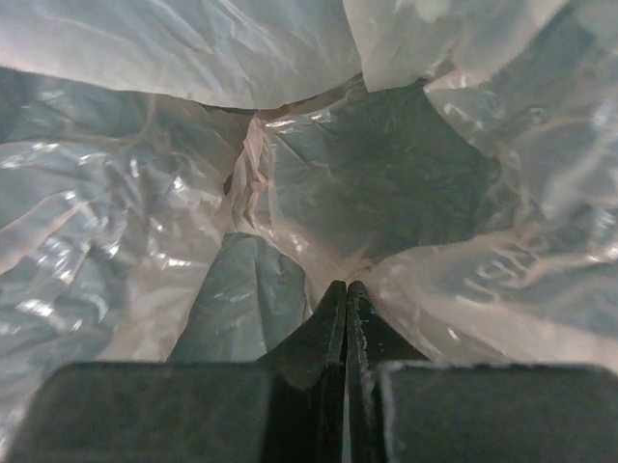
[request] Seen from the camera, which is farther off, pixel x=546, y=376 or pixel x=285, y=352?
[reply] pixel x=285, y=352
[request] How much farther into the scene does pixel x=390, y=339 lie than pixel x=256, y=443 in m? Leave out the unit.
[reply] 0.058
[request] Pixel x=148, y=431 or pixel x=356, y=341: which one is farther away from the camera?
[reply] pixel x=356, y=341
